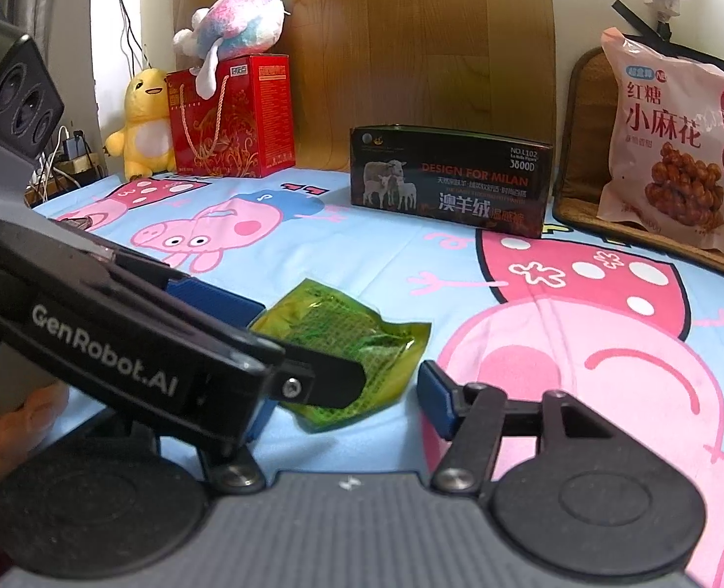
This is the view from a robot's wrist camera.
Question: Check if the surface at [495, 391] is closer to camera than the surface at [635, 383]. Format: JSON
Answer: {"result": true}

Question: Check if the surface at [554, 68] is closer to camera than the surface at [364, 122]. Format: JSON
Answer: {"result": true}

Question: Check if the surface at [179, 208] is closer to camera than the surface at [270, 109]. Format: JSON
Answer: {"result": true}

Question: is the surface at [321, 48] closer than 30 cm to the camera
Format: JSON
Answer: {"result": false}

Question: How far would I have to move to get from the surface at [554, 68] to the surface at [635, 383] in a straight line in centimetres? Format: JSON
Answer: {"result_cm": 40.3}

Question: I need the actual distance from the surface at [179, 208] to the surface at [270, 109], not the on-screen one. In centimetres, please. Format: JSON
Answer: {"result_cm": 22.3}

